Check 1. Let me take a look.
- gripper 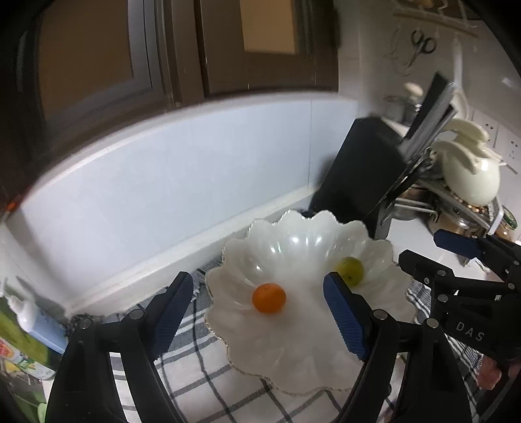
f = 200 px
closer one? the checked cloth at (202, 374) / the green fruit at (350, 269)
the checked cloth

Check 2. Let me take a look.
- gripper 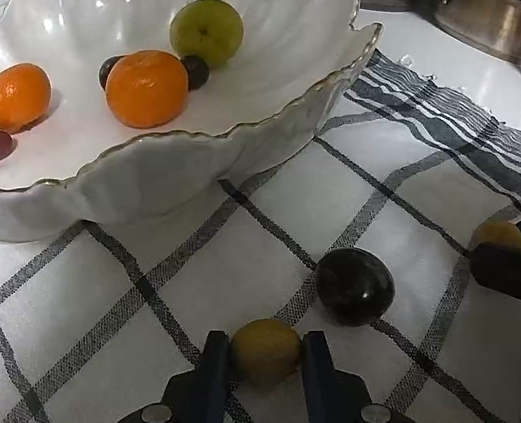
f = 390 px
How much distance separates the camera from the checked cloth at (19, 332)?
approximately 0.126 metres

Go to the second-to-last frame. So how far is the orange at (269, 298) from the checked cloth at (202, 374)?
approximately 0.146 metres

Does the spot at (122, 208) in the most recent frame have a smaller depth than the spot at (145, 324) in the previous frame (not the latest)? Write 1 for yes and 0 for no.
0

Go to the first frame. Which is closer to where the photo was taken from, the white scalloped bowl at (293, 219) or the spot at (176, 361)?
the spot at (176, 361)

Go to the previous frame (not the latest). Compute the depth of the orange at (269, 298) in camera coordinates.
approximately 0.253 metres

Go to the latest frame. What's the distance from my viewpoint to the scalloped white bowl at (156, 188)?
approximately 0.115 metres

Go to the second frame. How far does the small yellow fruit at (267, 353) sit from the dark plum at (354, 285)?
approximately 0.038 metres

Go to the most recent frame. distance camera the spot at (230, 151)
approximately 0.115 metres

